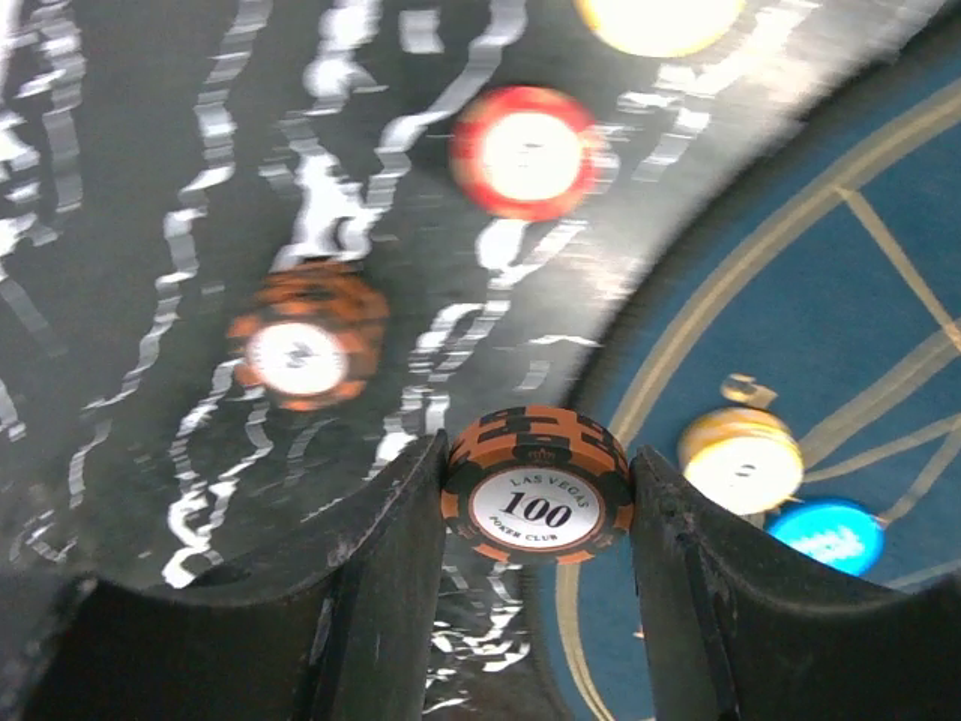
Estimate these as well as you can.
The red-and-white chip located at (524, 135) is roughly 0.04 meters across.
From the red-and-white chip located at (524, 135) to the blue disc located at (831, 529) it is 0.20 meters.
